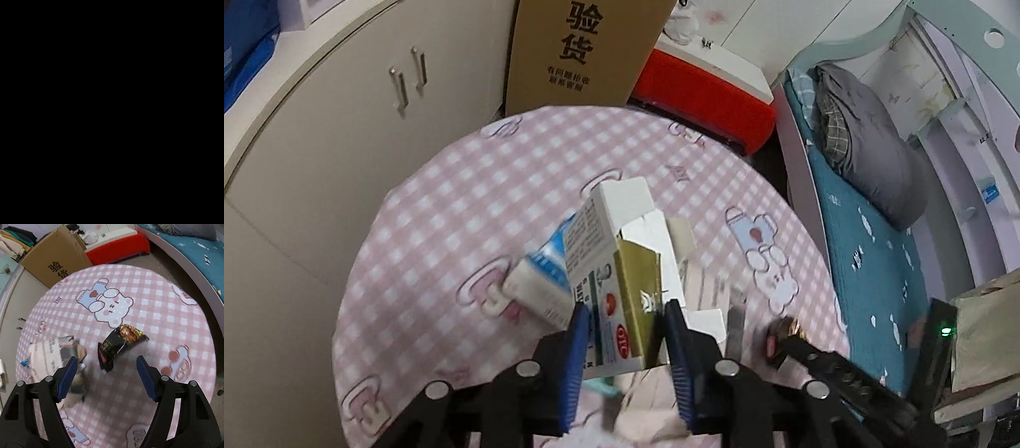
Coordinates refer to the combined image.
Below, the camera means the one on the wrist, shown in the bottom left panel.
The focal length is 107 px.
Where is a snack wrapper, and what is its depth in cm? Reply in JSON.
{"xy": [120, 344], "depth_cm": 15.0}
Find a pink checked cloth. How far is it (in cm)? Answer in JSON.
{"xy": [158, 307], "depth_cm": 16.4}
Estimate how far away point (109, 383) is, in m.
0.156
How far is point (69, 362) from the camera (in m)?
0.100
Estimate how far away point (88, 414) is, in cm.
14.8
